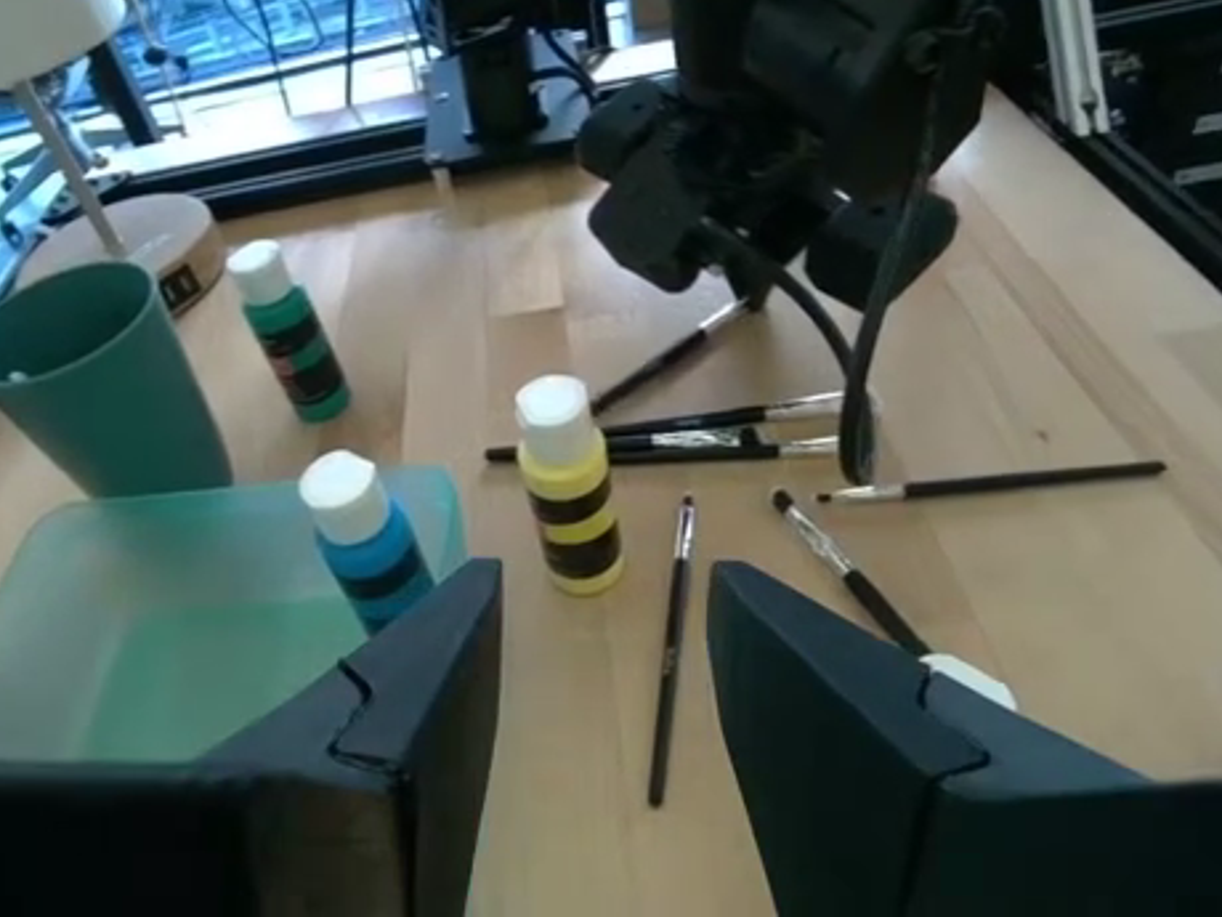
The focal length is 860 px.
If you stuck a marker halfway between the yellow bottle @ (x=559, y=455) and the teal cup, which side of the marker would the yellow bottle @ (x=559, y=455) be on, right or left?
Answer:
right
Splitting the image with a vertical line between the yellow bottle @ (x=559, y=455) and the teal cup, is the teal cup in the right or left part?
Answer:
left
